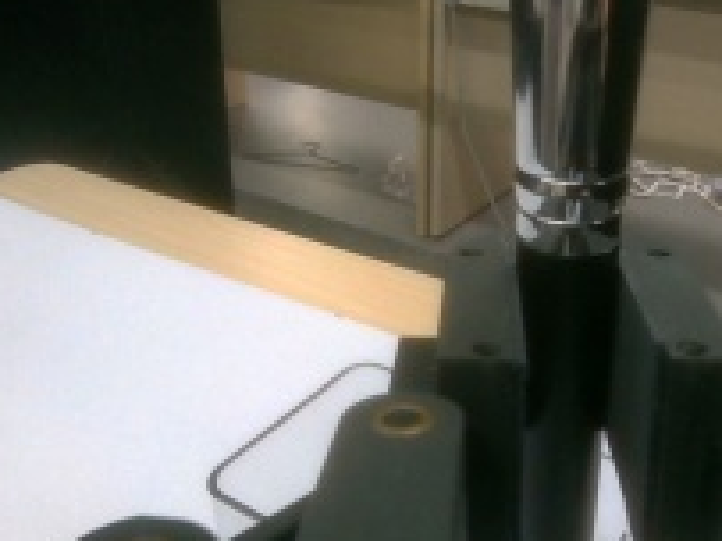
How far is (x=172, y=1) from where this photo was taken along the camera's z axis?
133.1cm

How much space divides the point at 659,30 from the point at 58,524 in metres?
1.359

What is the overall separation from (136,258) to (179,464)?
19.4 cm

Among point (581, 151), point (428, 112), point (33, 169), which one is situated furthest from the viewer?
point (428, 112)

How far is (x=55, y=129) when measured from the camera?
48.04 inches

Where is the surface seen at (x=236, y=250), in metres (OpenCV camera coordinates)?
(-0.081, -0.014, 0.545)

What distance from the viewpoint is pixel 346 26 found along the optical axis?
1766mm

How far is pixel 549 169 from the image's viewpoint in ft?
0.206

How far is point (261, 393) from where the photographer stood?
37.8cm

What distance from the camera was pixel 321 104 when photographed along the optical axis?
2.860 meters

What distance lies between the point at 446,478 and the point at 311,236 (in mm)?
1934

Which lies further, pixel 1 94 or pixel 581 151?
pixel 1 94

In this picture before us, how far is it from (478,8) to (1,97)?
2.949 feet

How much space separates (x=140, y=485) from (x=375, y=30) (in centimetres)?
153.7

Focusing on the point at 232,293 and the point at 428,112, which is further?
the point at 428,112

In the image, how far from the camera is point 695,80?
1.363m

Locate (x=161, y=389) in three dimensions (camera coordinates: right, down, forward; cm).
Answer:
(-9.1, 5.5, 38.4)

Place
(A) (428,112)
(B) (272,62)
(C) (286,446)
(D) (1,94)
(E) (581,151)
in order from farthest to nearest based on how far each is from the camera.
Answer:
(B) (272,62) → (A) (428,112) → (D) (1,94) → (C) (286,446) → (E) (581,151)

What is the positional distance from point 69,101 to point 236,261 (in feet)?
2.718

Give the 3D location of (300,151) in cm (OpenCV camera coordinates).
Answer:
(-17.8, -37.6, 248.4)

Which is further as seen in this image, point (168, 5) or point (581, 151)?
point (168, 5)

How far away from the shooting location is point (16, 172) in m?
0.672

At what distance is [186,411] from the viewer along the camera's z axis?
0.369m
